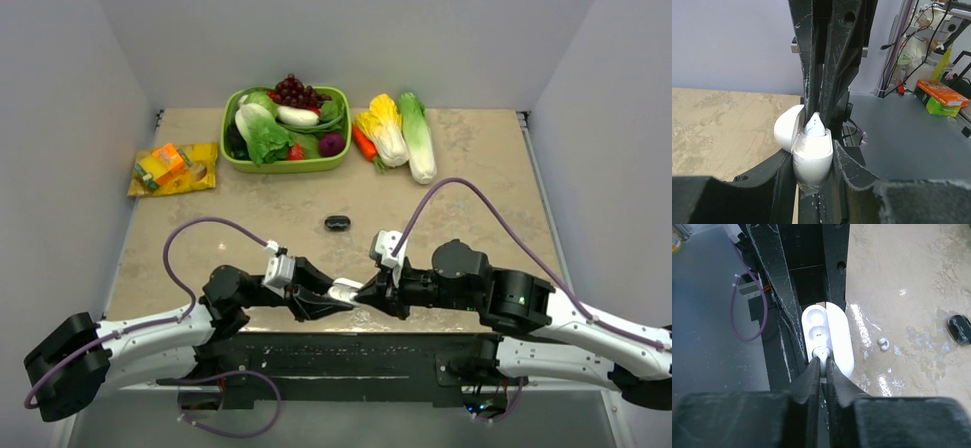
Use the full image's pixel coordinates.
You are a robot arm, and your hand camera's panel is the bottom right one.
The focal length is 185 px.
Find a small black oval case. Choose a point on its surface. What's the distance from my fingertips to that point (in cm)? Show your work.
Where the fingertips would meet: at (823, 360), depth: about 14.9 cm
Small black oval case: at (959, 329), depth: about 37.3 cm
Ahead = object depth - fingertip depth = 37.3 - 14.9 = 22.4 cm
Right of the fingertips: about 27.7 cm
Down from the fingertips: about -3.8 cm
Distance = sqrt(ahead^2 + right^2 + down^2) = sqrt(22.4^2 + 27.7^2 + (-3.8)^2) = 35.8 cm
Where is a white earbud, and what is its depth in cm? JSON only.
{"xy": [820, 352], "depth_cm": 14.5}
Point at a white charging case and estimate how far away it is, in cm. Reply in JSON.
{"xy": [835, 334], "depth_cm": 13.6}
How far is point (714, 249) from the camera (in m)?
0.56
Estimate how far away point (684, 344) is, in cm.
46.3
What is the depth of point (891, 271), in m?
0.46
